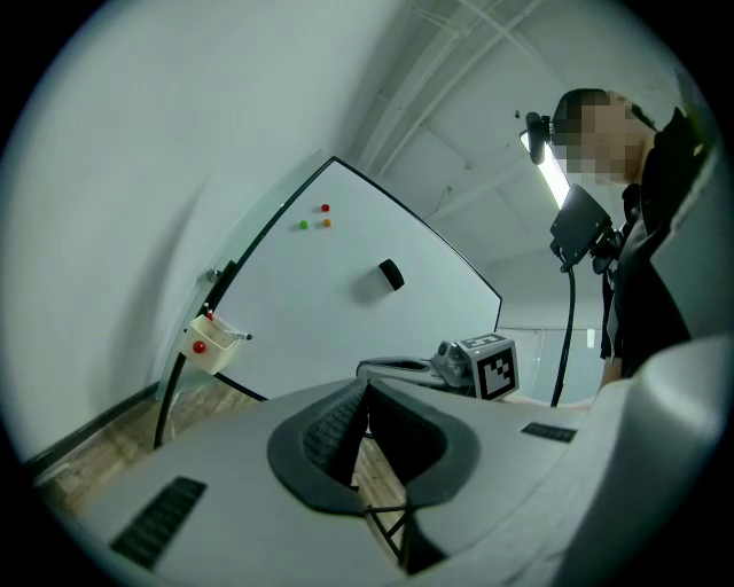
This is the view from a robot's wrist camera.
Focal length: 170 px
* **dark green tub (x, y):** Not in the image
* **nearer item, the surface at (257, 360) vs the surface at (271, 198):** The surface at (257, 360)
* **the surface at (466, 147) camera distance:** 1.66 meters
